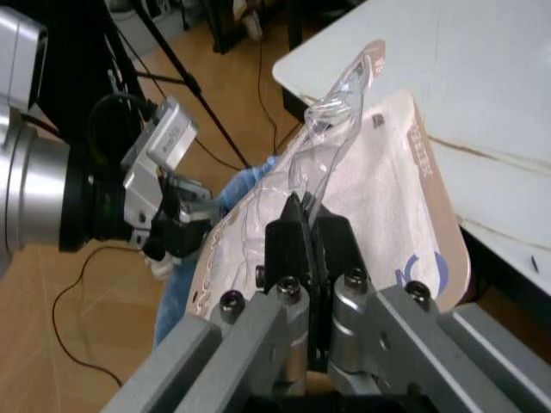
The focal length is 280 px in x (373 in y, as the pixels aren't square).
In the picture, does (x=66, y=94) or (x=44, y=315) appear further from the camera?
(x=44, y=315)

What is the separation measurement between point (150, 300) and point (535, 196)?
3.853ft

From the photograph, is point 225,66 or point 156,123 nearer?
point 156,123

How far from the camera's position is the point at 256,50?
6.599ft

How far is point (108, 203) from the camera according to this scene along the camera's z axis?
0.20 m

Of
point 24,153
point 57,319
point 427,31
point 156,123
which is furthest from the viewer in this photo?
point 57,319

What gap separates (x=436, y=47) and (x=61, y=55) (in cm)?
73.6

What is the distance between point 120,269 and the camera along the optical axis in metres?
1.22

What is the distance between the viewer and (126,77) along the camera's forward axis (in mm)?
825

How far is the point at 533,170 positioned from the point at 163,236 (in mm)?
332

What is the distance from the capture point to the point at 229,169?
142.1cm

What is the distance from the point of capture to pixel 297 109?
395 millimetres

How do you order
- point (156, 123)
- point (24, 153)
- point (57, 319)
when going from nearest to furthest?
point (24, 153), point (156, 123), point (57, 319)

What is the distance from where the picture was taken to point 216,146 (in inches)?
60.05

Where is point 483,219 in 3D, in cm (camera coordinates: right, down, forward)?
(18.2, 0.8, 23.9)

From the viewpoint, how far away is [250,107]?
5.461ft

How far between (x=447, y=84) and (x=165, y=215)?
33.8 cm

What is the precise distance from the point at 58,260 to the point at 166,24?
1852 mm

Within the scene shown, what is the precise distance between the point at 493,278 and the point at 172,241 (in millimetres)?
273

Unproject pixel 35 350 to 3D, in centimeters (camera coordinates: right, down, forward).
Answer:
(-92.5, 42.0, 108.0)

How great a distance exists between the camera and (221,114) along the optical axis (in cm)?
166.9

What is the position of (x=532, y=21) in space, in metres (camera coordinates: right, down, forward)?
(0.351, -0.188, 0.374)

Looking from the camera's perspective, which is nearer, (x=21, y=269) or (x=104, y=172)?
(x=104, y=172)
